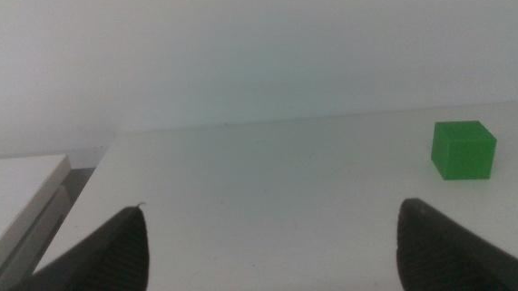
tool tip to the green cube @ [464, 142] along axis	0.31 metres
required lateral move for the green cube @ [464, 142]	right
